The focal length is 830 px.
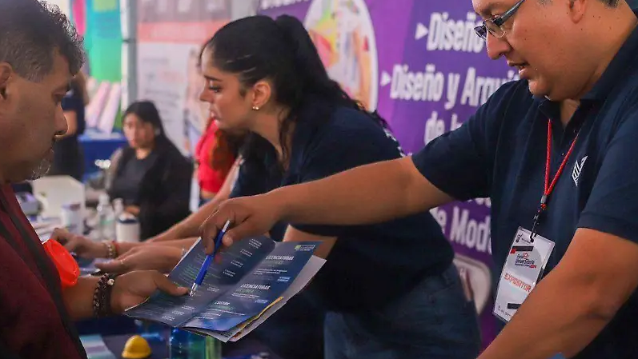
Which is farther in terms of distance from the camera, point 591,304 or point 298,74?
point 298,74

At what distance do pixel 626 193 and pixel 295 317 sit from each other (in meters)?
1.45

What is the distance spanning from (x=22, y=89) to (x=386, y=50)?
231 centimetres

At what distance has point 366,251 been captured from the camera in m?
2.15

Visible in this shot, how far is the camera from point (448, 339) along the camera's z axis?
7.23 ft

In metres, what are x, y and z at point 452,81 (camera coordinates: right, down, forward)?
(0.50, -0.37, 3.08)

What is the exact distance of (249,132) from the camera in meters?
2.54

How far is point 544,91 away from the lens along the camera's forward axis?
4.74 ft

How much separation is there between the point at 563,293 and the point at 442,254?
3.50ft

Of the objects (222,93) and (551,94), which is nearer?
(551,94)

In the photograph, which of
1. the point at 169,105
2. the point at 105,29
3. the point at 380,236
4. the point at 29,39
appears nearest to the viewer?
the point at 29,39

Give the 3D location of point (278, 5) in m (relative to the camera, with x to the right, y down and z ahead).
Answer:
(-0.22, -0.96, 4.60)

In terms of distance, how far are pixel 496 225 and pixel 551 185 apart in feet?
0.64

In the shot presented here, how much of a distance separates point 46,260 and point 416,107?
203 cm

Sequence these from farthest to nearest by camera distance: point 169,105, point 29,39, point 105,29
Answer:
point 105,29, point 169,105, point 29,39

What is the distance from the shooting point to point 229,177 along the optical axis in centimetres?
333

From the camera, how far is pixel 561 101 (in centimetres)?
150

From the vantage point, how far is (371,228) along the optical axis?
214cm

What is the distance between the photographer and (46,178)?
4.19 m

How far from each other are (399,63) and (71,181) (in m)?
1.81

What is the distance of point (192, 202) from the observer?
6.78 metres

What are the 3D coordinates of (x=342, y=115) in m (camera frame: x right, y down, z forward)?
(0.06, -0.17, 2.20)

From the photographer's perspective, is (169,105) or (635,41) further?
(169,105)
